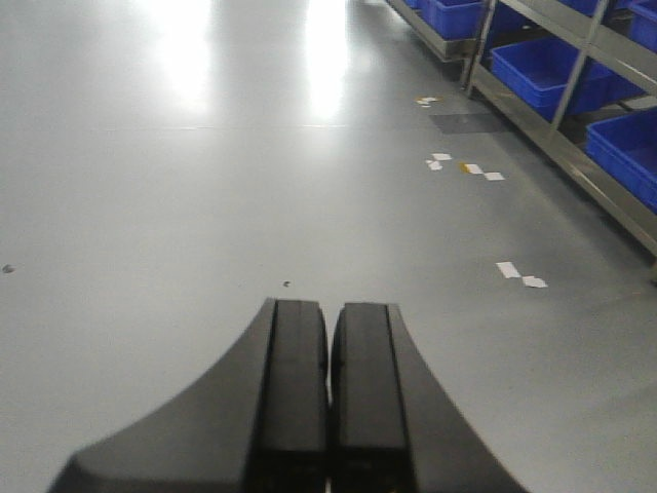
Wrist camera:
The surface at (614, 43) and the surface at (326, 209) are 1.0 m apart.
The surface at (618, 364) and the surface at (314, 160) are 1.2 m apart.
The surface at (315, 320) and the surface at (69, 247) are 1.6 m apart.
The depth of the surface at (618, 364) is 1.3 m.
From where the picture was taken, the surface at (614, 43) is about 1.5 m away.
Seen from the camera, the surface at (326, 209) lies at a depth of 1.8 m.
